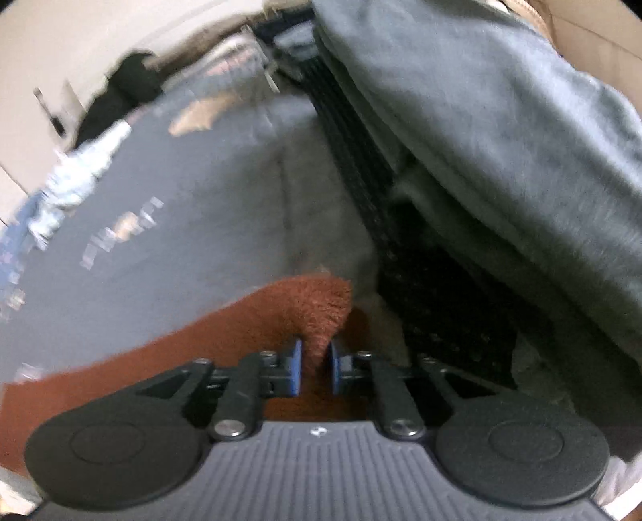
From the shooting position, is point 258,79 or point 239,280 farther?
point 258,79

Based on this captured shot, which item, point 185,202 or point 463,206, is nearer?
point 463,206

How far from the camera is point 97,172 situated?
698 millimetres

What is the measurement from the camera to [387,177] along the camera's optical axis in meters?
0.232

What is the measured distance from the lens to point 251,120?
506 millimetres

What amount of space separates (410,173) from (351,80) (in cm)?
16.8

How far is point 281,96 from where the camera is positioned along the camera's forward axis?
527mm

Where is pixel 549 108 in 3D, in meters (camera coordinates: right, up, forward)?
(0.116, 0.081, 0.099)

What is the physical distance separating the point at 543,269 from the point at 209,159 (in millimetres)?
512

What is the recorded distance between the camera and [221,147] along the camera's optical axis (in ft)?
1.592

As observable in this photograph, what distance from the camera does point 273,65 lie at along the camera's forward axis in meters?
0.514

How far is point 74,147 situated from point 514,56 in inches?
72.83

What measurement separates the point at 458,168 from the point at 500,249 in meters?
0.044

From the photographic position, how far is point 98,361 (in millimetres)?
296

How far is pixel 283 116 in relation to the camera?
1.534 ft

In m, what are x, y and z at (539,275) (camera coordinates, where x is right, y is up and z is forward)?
(0.087, -0.002, 0.093)

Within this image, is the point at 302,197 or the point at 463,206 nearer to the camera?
the point at 463,206
